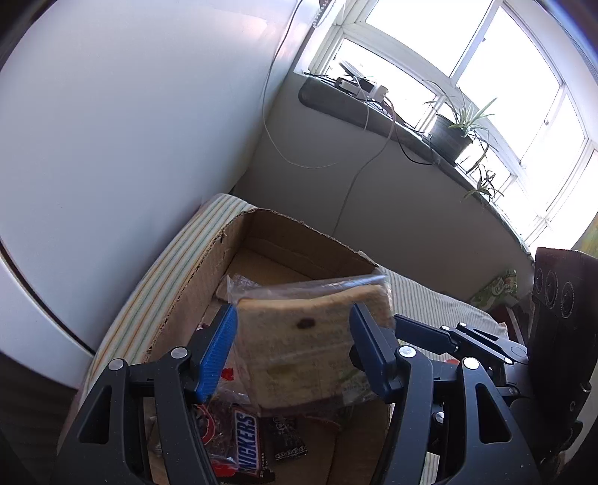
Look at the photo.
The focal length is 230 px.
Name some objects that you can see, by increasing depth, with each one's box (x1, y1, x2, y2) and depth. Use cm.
- cardboard box: [149, 209, 389, 485], 26.7 cm
- potted spider plant: [428, 81, 496, 173], 51.4 cm

